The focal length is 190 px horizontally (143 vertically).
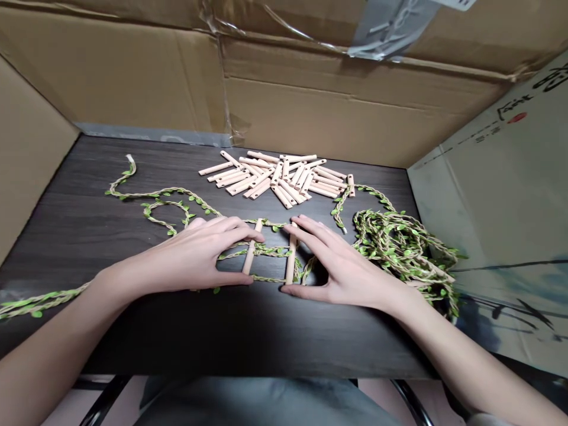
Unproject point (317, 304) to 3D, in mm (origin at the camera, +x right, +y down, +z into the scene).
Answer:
(44, 159, 247)

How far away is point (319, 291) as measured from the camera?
0.740 feet

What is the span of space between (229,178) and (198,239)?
164 millimetres

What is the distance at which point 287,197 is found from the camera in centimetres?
31.2

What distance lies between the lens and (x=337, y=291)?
0.222 metres

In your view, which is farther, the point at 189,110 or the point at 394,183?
the point at 394,183

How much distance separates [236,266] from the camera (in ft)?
0.860

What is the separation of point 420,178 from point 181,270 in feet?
1.389

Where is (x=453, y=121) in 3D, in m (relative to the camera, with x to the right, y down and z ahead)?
(0.252, -0.180, 0.296)

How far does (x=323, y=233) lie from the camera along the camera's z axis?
26.1cm

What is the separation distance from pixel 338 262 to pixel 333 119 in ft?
0.908

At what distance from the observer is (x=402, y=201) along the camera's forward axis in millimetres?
359

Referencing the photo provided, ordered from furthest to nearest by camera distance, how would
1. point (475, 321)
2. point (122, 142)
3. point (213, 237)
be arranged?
1. point (122, 142)
2. point (475, 321)
3. point (213, 237)

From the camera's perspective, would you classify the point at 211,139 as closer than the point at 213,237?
No

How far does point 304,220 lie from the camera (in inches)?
11.36

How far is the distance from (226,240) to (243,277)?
67mm

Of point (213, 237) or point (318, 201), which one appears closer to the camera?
point (213, 237)

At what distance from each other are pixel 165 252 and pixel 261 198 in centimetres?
17.7

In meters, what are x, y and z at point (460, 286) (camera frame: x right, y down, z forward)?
(0.238, 0.133, 0.267)

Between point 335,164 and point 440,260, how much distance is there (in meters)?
0.269

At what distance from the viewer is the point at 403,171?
1.287ft

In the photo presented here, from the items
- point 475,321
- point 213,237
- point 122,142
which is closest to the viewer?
point 213,237

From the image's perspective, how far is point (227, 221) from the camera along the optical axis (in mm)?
245
